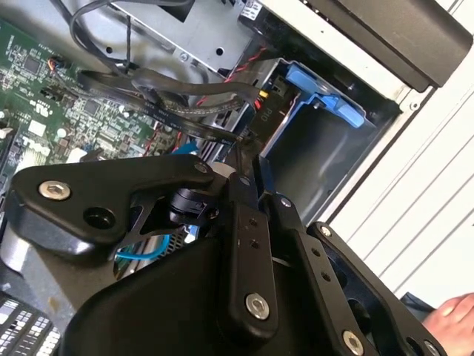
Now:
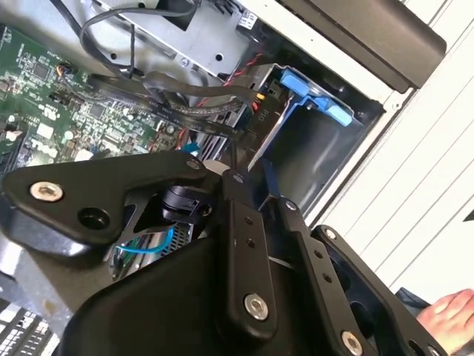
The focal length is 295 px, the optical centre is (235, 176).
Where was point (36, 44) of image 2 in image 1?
[26, 36]
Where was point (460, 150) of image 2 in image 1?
[472, 151]
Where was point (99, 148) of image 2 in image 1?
[94, 147]
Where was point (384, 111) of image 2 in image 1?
[401, 112]
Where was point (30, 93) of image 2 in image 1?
[21, 88]
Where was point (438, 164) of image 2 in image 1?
[448, 166]
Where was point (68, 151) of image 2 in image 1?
[61, 149]
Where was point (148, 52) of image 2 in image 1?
[145, 45]
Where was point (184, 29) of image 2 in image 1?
[182, 20]
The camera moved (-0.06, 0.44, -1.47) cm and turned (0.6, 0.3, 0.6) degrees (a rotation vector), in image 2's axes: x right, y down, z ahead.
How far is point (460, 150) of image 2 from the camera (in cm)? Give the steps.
In image 1: (472, 151)
Lens distortion: small
With the camera's turn undone = (472, 151) rotated by (-0.6, -0.3, -0.6) degrees = (469, 152)
Disparity in x = 469 - 460 = 9 px, too small to triangulate
Estimated depth ~ 34.9 cm
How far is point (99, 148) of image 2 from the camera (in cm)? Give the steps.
In image 1: (94, 147)
Lens distortion: small
With the camera's turn undone = (94, 147) rotated by (-0.6, -0.3, -0.6) degrees = (92, 152)
Disparity in x = 92 - 99 = -7 px, too small to triangulate
Estimated depth ~ 30.9 cm
